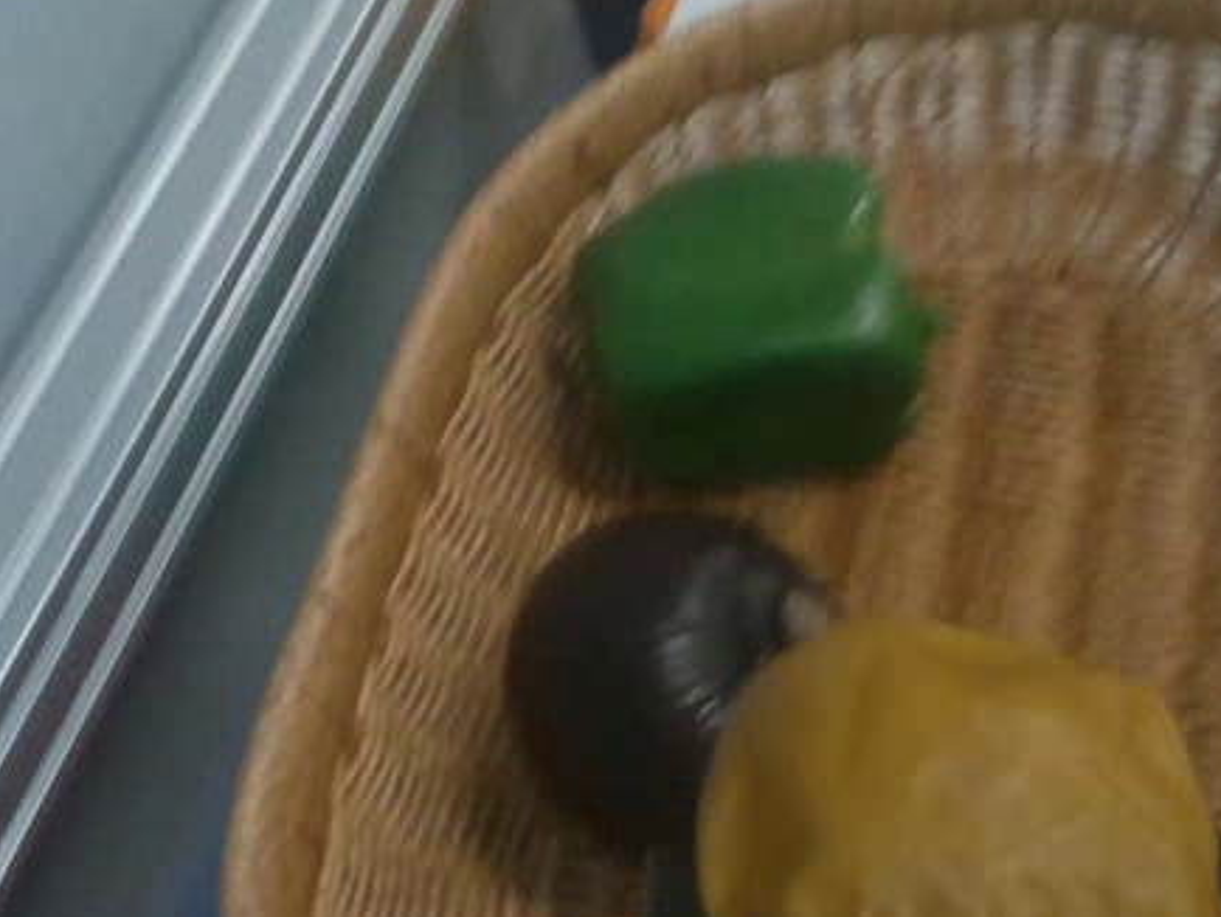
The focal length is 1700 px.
- open gripper how much for the green bell pepper? (Unit: cm) A rough figure will do.
- 8 cm
- ok so the basket and the dark purple onion, which one is further away from the camera in this shot
- the basket
- How far does the camera sit from the green bell pepper? (Unit: cm) A rough figure will do.
- 39 cm
- how far between the green bell pepper at pixel [755, 319] and the basket at pixel [1188, 473]
(Unit: cm) A rough figure will do.
- 11 cm
